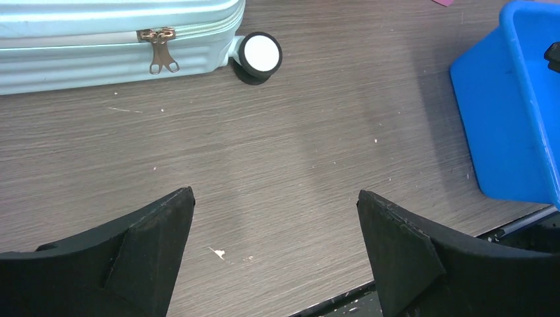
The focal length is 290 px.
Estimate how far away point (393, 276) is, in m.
0.10
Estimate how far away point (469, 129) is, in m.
0.48
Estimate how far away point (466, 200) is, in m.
0.47
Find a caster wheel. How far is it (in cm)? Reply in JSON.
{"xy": [259, 53], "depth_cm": 35.0}
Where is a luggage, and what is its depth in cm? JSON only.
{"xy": [78, 43], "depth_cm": 21.9}
